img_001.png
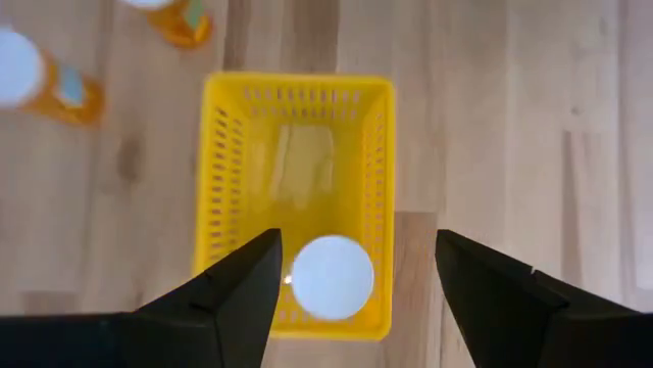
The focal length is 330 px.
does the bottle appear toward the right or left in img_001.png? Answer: left
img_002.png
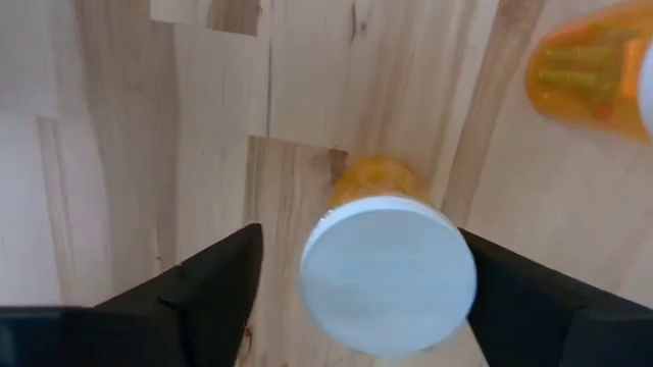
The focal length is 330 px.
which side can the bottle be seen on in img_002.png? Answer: right
